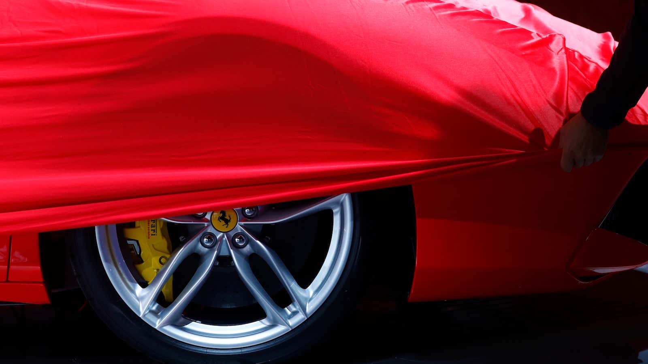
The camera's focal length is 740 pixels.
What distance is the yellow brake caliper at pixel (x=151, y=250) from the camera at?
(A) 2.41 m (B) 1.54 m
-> (B) 1.54 m
